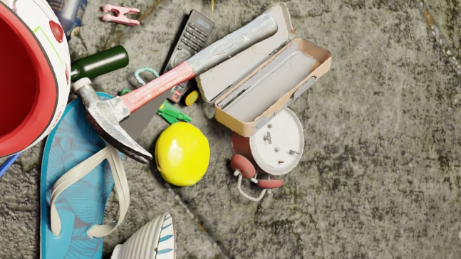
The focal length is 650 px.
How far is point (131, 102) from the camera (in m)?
0.902
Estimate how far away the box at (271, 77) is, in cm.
100.4
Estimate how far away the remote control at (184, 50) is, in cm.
98.2
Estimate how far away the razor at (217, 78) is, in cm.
100.5
